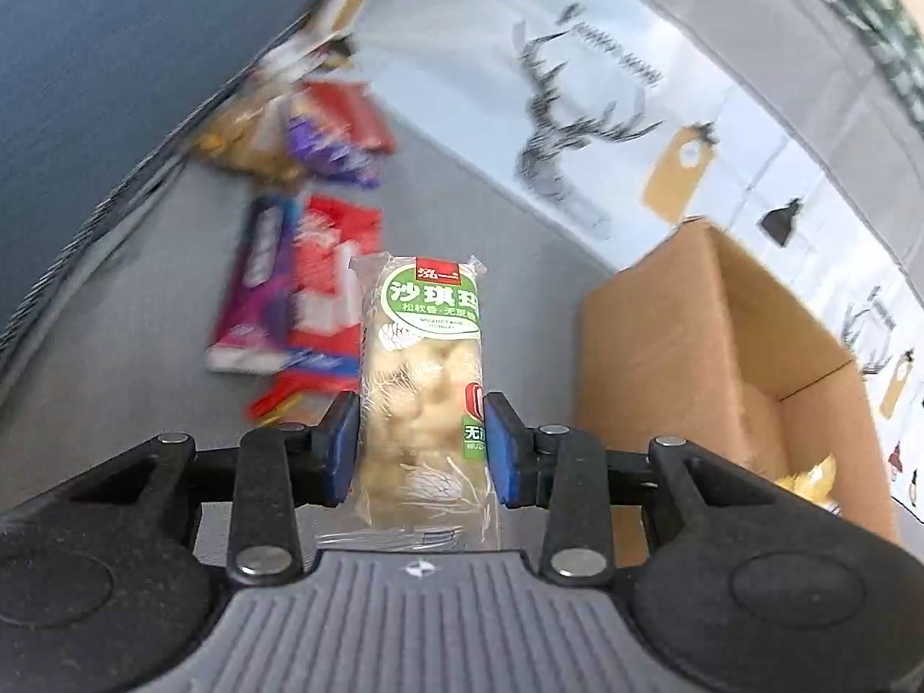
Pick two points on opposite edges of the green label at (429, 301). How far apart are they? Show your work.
Real span ≈ 3.0 cm
Endpoints: (381, 295), (477, 307)
Apparent span = √((477 - 381)² + (307 - 295)²) = 97 px
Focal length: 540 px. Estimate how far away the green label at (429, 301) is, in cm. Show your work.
Depth = focal length × real span / apparent span = 540 × 3.0 / 97 = 16.7 cm
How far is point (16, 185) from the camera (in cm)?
13.8
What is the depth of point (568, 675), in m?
0.04
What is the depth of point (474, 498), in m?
0.14
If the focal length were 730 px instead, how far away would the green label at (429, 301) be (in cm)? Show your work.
Depth = focal length × real span / apparent span = 730 × 3.0 / 97 = 22.6 cm
